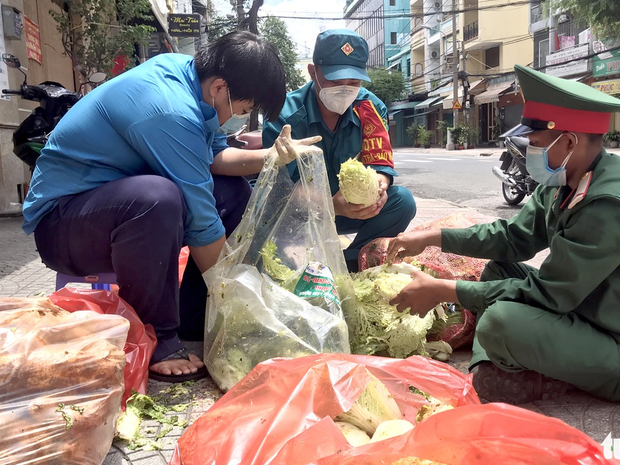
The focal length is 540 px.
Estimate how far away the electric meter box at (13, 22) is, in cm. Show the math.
Opposite edges: (11, 6), (14, 40)
Real span: about 39.3 cm
Span in the image = sqrt((14 - 11)^2 + (40 - 6)^2) = 34 px
Distance from the camera = focal length * real span / span in the image = 540 * 39.3 / 34 = 624.2 cm
